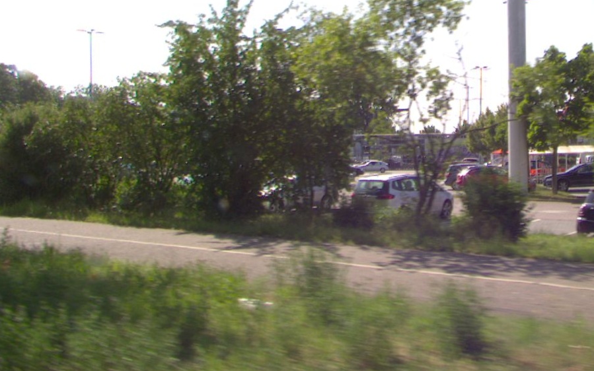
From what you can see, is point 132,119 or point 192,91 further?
point 132,119

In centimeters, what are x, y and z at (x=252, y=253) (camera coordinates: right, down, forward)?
(-66, 103, 1062)

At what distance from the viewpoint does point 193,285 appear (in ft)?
24.8

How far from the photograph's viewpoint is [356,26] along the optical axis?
38.6ft

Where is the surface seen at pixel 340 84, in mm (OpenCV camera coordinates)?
(811, -1775, 11936)

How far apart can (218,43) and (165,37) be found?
1.92 metres

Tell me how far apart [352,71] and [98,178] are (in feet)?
35.8

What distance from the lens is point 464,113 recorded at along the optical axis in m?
12.6

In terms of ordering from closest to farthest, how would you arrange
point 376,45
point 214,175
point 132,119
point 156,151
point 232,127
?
point 376,45
point 232,127
point 214,175
point 132,119
point 156,151

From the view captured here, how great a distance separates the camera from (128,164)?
20.4 m

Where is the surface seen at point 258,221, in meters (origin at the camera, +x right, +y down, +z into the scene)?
(-0.84, 0.80, 15.64)

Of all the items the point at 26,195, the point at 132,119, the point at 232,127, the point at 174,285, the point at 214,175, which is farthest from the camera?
the point at 26,195

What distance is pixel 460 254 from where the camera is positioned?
9.83 meters

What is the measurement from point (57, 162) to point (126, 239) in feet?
33.3

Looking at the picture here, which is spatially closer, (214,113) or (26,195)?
(214,113)

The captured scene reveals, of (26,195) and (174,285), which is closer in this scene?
(174,285)

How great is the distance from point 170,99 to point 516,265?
991cm

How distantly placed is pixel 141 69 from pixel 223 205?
4007 millimetres

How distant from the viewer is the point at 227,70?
16709mm

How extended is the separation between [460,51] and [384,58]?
5.47ft

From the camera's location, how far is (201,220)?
617 inches

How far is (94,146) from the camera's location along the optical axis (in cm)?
2131

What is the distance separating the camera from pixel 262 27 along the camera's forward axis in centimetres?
1604
